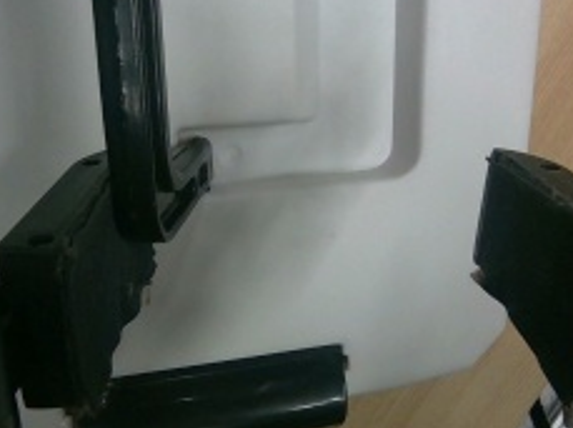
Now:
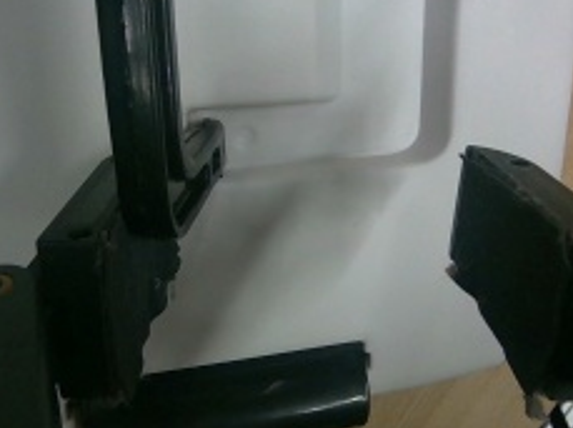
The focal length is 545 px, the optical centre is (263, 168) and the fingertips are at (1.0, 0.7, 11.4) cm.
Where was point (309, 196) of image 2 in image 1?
[290, 209]
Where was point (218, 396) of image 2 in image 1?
[205, 394]
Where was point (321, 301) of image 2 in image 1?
[303, 306]
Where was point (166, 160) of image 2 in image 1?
[156, 174]
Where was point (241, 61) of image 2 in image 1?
[226, 84]
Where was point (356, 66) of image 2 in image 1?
[333, 88]
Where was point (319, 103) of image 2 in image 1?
[298, 123]
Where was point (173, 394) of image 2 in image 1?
[158, 394]
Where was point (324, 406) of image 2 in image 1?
[303, 403]
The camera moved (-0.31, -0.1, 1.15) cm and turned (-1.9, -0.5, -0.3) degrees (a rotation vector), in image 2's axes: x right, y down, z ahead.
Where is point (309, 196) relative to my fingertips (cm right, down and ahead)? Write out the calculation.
Match in image 1: (290, 209)
Lens distortion: small
Without the rotation = (290, 209) rotated by (1.9, 0.5, 0.3) degrees = (295, 191)
Shift in x = 295 - 309 = -14 px
Pixels from centre = 295 - 263 = 32 px
Depth = (focal length × move right - pixels from centre × move ahead) / shift = (545 × (-0.31) - 32 × 1.15) / (-14) = (-168.95 - 36.8) / (-14) = -205.75 / (-14) = 14.7 cm
Right of the camera = (x - centre x) × depth / focal length = (309 - 263) × 14.7 / 545 = 1.2 cm
Down from the camera = (y - centre y) × depth / focal length = (196 - 168) × 14.7 / 545 = 0.8 cm
Offset = (right, down, depth) - fingertips = (1.2, 0.8, 14.7) - (1.0, 0.7, 11.4) = (0.2, 0.1, 3.3) cm
Is that point where the fingertips would close? no
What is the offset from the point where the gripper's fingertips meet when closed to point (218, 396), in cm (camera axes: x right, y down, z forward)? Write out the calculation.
Match in image 1: (205, 394)
Lens distortion: small
Without the rotation = (205, 394) rotated by (1.9, 0.5, 0.3) degrees = (209, 373)
Shift in y = 373 - 396 = -23 px
Pixels from centre = 373 - 168 = 205 px
Depth = (focal length × move down - pixels from centre × move ahead) / shift = (545 × (-0.1) - 205 × 1.15) / (-23) = (-54.5 - 235.75) / (-23) = -290.25 / (-23) = 12.6 cm
Right of the camera = (x - centre x) × depth / focal length = (218 - 263) × 12.6 / 545 = -1.0 cm
Down from the camera = (y - centre y) × depth / focal length = (396 - 168) × 12.6 / 545 = 5.3 cm
Offset = (right, down, depth) - fingertips = (-1.0, 5.3, 12.6) - (1.0, 0.7, 11.4) = (-2.0, 4.6, 1.2) cm
Is that point where the fingertips would close? no
